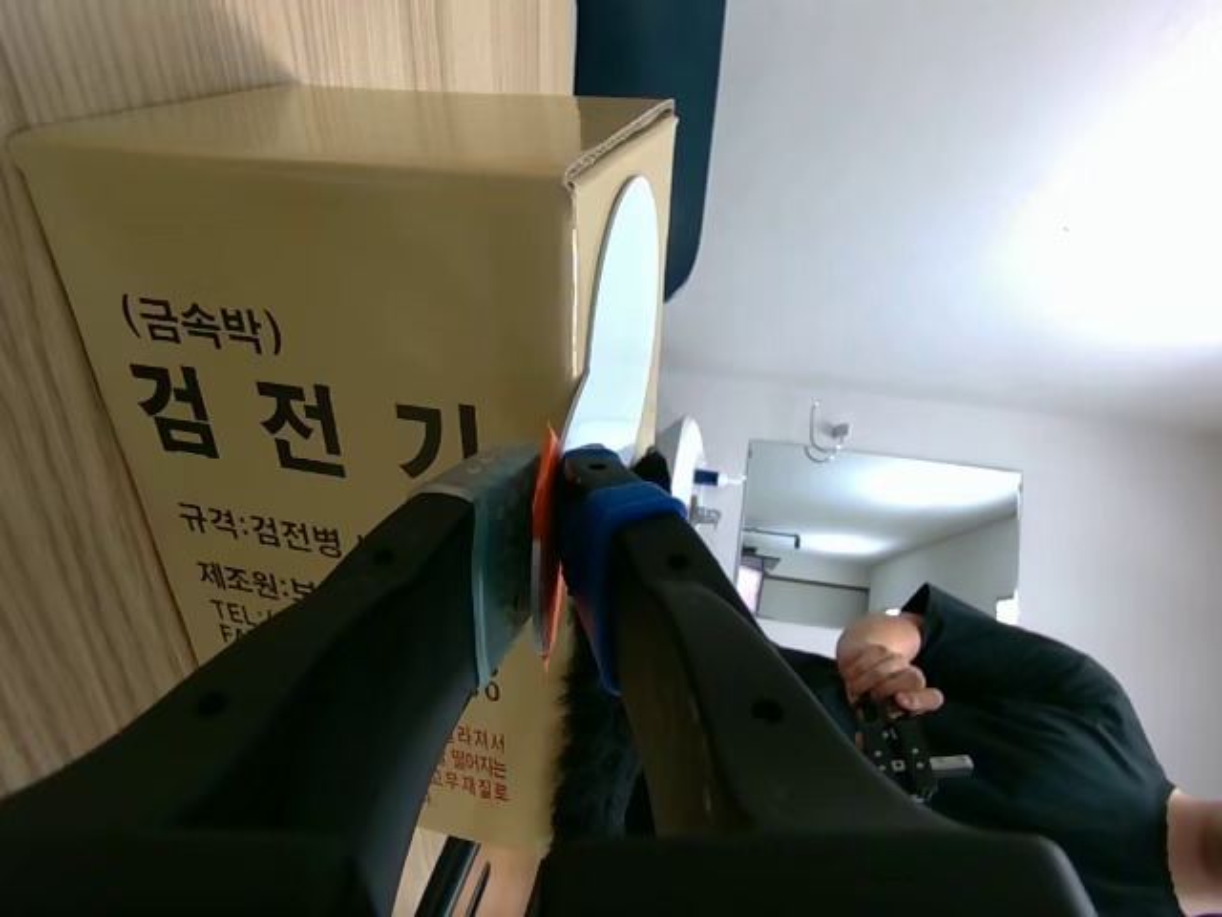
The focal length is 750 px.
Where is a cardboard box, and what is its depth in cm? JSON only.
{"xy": [329, 285], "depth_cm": 12.6}
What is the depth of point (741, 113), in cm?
146.4
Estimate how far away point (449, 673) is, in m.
0.095
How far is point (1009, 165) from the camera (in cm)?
145.3
